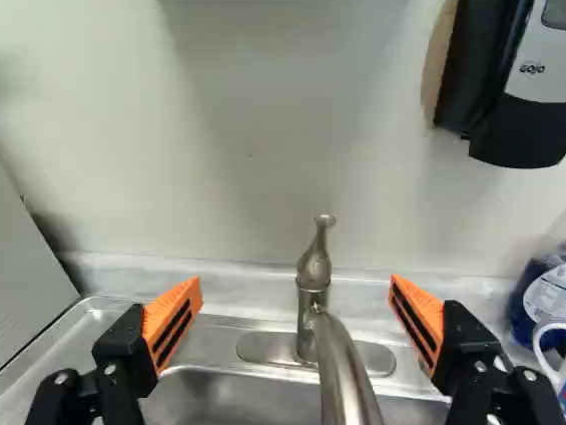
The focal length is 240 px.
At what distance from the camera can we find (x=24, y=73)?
37.3cm

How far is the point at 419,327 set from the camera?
0.431ft

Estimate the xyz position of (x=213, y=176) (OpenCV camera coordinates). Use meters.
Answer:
(-0.110, -0.056, 0.394)

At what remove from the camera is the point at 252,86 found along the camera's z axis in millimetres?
326

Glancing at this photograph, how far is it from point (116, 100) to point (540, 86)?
1.619 ft

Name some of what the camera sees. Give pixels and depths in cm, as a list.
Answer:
- blue soap bottle (557, 288): 28.6 cm
- soap dispenser (533, 72): 18.9 cm
- faucet (315, 268): 29.8 cm

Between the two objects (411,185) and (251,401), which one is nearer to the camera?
(411,185)

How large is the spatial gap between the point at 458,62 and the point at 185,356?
0.554m

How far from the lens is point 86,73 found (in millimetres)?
358

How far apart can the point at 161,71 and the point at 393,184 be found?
35.7 centimetres

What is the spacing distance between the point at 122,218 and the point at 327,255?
0.397m

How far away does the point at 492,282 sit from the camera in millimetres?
377

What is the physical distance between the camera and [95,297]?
19.75 inches

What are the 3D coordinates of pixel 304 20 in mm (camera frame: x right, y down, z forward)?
(25, -219, 286)

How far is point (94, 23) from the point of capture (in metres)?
0.327

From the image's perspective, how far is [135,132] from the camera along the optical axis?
0.384m

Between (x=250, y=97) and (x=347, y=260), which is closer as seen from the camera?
(x=250, y=97)

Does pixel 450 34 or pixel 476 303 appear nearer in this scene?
pixel 450 34
